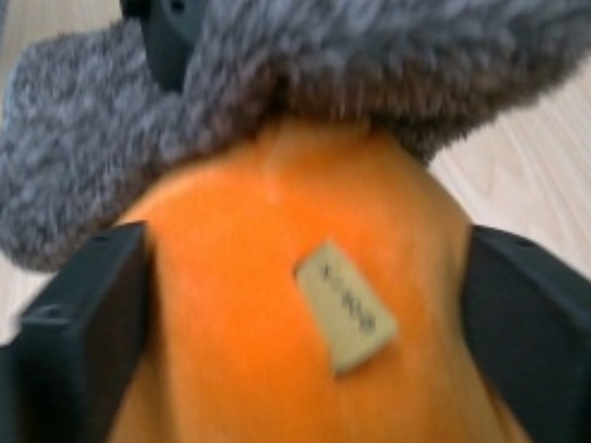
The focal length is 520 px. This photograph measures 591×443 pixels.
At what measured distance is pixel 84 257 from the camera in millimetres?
77

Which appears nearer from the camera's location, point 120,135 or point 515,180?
point 120,135

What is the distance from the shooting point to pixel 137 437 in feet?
0.263

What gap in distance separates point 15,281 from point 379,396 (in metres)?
0.172

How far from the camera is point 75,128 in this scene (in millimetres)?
110

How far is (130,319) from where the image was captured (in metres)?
0.077

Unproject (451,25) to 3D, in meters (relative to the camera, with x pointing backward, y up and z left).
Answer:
(-0.089, 0.033, -0.026)

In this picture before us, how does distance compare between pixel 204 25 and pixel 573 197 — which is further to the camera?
pixel 573 197

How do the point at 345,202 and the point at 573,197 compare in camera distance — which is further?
the point at 573,197

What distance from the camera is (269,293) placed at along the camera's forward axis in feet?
0.309

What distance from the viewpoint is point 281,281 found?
95 millimetres

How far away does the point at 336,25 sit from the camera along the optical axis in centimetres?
8.6

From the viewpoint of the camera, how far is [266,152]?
10.2 cm

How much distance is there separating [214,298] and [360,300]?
26mm

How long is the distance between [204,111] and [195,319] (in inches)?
1.52

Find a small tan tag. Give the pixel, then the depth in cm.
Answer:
(348, 305), 9.3 cm

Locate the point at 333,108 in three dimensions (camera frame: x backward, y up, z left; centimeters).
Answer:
(-9.9, 2.1, -0.7)

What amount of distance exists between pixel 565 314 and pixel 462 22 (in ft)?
0.163
